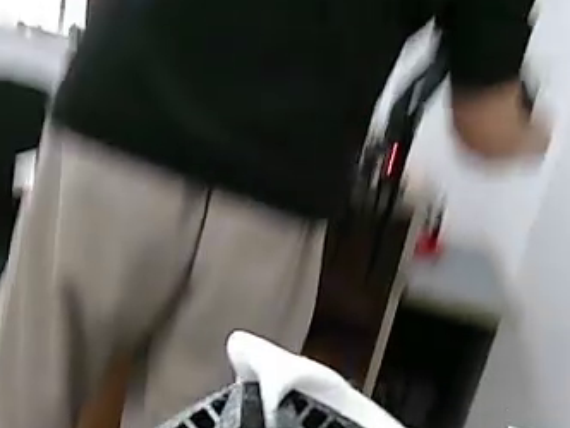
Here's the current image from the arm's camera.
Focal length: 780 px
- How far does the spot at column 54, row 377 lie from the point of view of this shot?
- 79.7 cm
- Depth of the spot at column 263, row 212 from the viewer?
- 76.1 cm
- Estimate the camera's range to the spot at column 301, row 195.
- 75.8 cm
